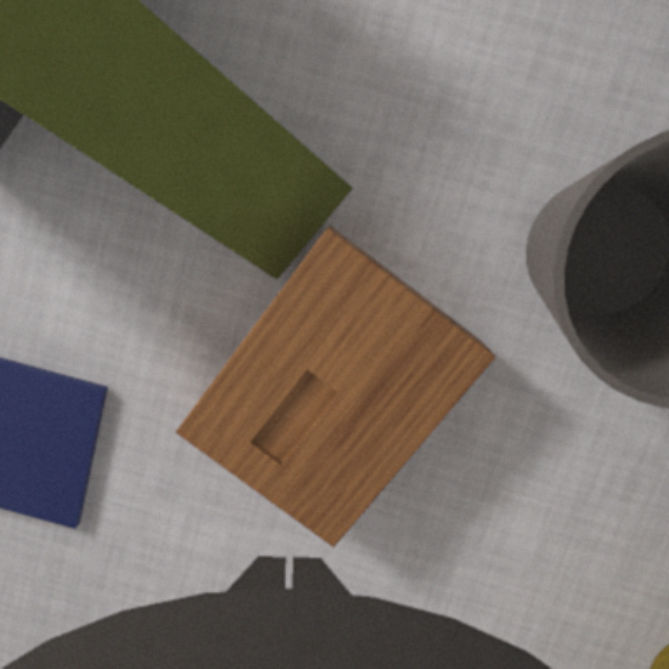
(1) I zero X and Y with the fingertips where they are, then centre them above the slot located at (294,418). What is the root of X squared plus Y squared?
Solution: Around 2.5 cm.
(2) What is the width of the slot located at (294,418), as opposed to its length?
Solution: Around 1.6 cm.
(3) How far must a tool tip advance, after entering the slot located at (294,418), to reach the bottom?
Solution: Around 0.4 cm.
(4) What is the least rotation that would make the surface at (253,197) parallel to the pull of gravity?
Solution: Around 53 degrees.
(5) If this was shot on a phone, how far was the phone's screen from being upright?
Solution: Around 79 degrees.
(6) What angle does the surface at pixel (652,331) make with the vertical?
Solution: Around 9 degrees.
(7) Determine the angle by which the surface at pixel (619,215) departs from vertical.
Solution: Around 90 degrees.
